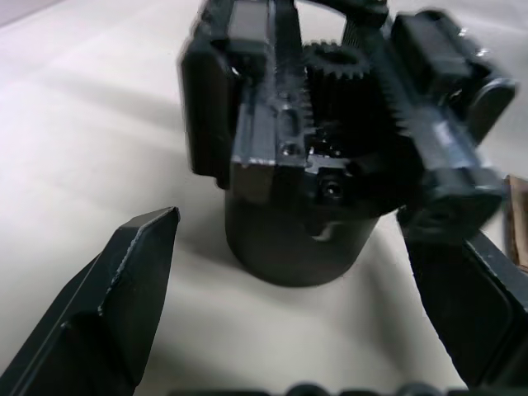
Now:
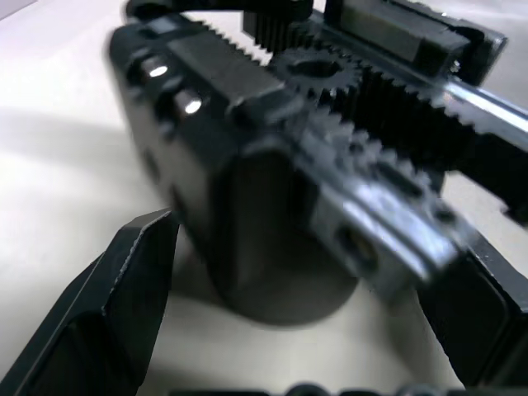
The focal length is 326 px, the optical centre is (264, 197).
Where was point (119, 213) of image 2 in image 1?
[156, 150]
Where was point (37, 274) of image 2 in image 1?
[89, 184]
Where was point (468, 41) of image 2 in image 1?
on the gripper
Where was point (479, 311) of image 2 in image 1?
on the gripper
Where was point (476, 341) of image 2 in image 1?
on the gripper
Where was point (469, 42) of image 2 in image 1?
on the gripper
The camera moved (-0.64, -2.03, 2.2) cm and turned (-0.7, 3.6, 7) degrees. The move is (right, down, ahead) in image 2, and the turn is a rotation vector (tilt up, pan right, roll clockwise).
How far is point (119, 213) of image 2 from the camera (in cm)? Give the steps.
Same point in image 1: (156, 150)
Lens distortion: small
Corrected for the turn = (156, 150) rotated by (0.7, -3.6, -7) degrees = (127, 160)
Parallax in y = 160 - 213 = -53 px
Pixels from centre = 160 - 197 = -37 px
Depth = (focal length * move down - pixels from centre * move ahead) / parallax = (326 * (-2.03) - (-37) * 2.2) / (-53) = (-661.78 - (-81.4)) / (-53) = -580.38 / (-53) = 11.0 cm
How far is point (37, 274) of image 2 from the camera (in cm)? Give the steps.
Same point in image 1: (89, 184)
Lens distortion: small
Corrected for the turn = (89, 184) rotated by (0.7, -3.6, -7) degrees = (61, 203)
Parallax in y = 203 - 274 = -71 px
Pixels from centre = 203 - 197 = 6 px
Depth = (focal length * move down - pixels from centre * move ahead) / parallax = (326 * (-2.03) - 6 * 2.2) / (-71) = (-661.78 - 13.2) / (-71) = -674.98 / (-71) = 9.5 cm
